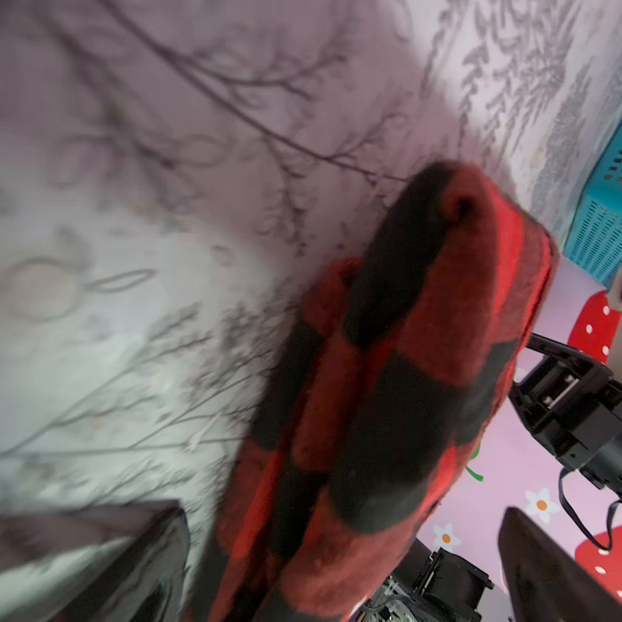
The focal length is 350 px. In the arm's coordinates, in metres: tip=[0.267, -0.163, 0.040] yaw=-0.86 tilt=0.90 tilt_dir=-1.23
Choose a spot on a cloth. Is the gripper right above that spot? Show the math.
Cloth: at (416, 348)
Where the gripper would land: (259, 443)
Offset right in the image ≈ 0.016 m
Offset up in the image ≈ 0.054 m
Image right, in the arm's axes = (cos(yaw), sin(yaw)) = (cos(-0.86), sin(-0.86)) = (0.652, -0.758)
Image up, in the arm's axes = (-sin(yaw), cos(yaw)) = (0.758, 0.652)
Move = offset right · image right + offset up · image up = 0.016 · (0.652, -0.758) + 0.054 · (0.758, 0.652) = (0.051, 0.023) m
Target = tip + move = (0.267, -0.163) + (0.051, 0.023) = (0.318, -0.140) m
Distance to move = √(0.051² + 0.023²) = 0.056 m
Lined up (within 0.02 m)? 0.056 ≥ 0.02, so no
